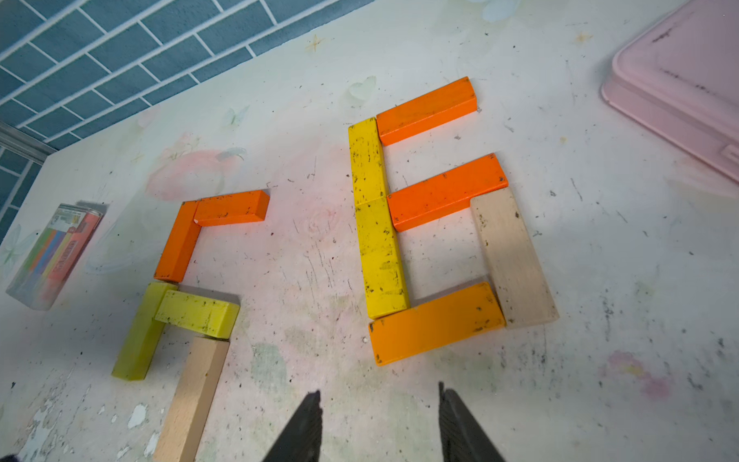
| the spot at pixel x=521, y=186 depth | 211 mm |
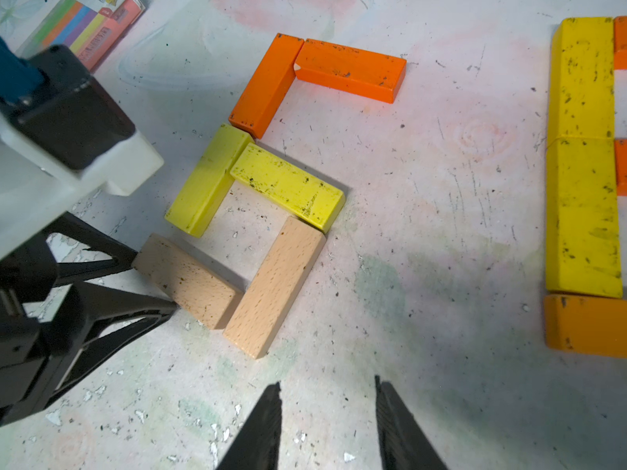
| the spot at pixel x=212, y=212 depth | 222 mm |
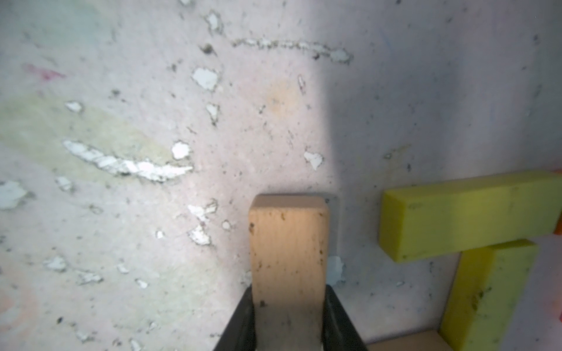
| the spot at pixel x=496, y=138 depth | 95 mm |
